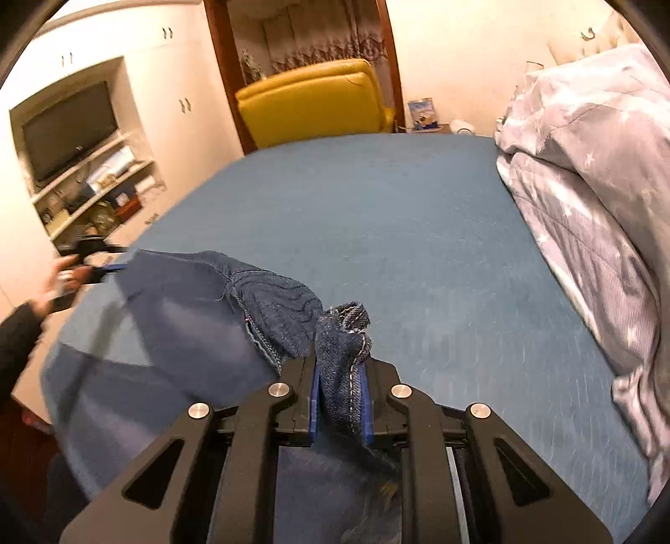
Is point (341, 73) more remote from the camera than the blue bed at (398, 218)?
yes
